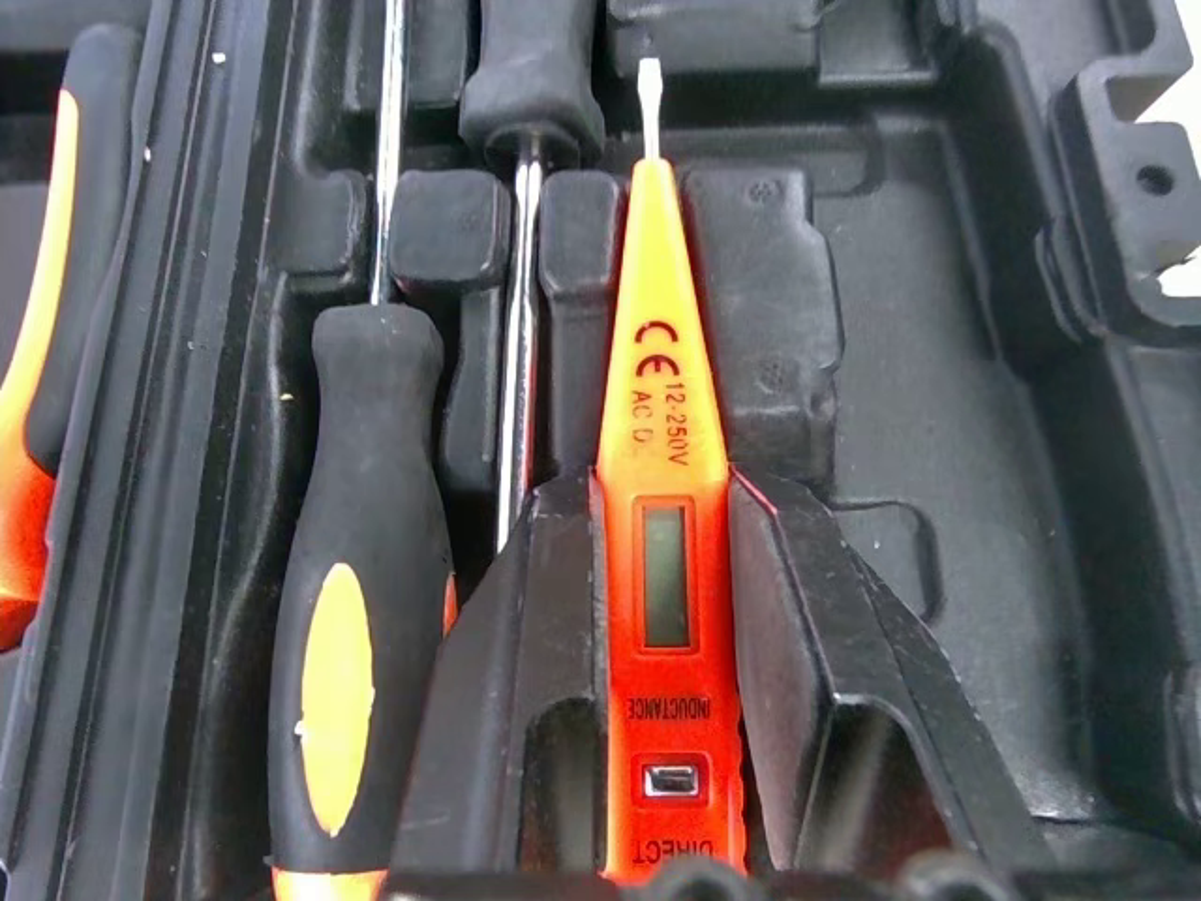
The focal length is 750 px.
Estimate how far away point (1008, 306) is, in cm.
11.7
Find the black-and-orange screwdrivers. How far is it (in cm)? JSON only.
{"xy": [357, 639], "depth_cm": 9.4}
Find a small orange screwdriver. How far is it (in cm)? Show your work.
Location: (659, 543)
Endpoints: (597, 471), (726, 469)
Span in the image = sqrt((726 - 597)^2 + (471 - 469)^2) = 129 px
Real span ≈ 1.6 cm
Distance from the camera = focal length * real span / span in the image = 750 * 1.6 / 129 = 9.3 cm
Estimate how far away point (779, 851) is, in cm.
7.1
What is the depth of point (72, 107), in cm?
12.2
